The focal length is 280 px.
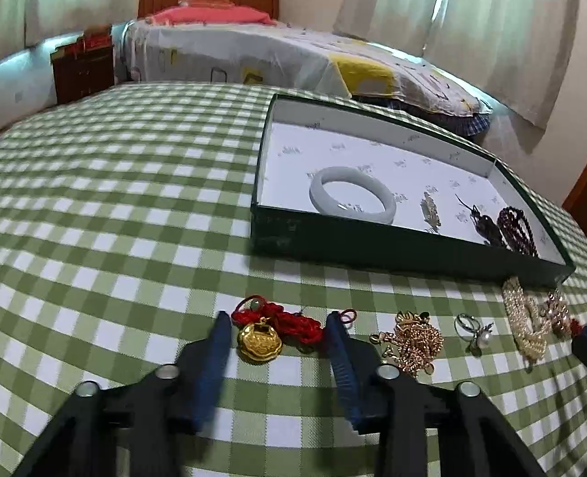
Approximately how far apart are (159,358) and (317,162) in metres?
0.205

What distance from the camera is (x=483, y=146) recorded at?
1389 millimetres

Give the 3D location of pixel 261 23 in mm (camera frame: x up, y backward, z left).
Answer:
(1660, -1663, 219)

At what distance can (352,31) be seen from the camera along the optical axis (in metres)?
1.641

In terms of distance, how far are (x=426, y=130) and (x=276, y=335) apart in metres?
0.313

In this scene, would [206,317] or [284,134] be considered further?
[284,134]

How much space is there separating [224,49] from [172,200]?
2.349 ft

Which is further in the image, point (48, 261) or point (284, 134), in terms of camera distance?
point (284, 134)

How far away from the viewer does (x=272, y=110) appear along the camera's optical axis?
26.5 cm

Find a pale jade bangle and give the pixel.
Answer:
(352, 194)

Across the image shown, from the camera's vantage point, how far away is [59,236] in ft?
0.451

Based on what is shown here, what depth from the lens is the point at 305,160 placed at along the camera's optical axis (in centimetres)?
24.5

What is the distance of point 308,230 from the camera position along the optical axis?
14.6cm

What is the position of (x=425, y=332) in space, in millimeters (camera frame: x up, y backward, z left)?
(-51, -137, -75)

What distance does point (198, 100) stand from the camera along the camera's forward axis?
0.328 m

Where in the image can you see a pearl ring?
(476, 332)

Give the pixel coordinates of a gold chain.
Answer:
[415, 343]

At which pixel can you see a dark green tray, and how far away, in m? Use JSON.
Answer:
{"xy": [370, 241], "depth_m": 0.151}

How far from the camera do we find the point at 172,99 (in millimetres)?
323

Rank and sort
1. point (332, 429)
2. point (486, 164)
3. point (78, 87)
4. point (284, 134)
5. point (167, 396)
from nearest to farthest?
point (167, 396), point (332, 429), point (284, 134), point (486, 164), point (78, 87)

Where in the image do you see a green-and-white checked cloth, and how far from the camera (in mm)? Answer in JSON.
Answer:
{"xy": [98, 230], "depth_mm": 148}

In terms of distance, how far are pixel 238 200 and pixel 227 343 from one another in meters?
0.116

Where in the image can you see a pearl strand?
(524,321)
